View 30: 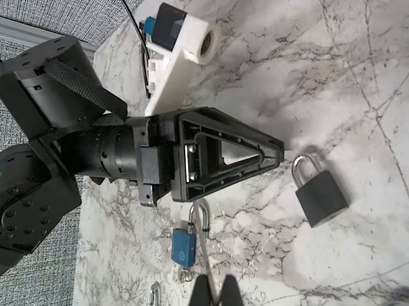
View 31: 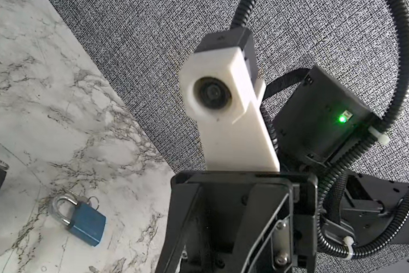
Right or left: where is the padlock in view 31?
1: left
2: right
1
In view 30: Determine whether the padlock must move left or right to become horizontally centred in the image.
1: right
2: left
2
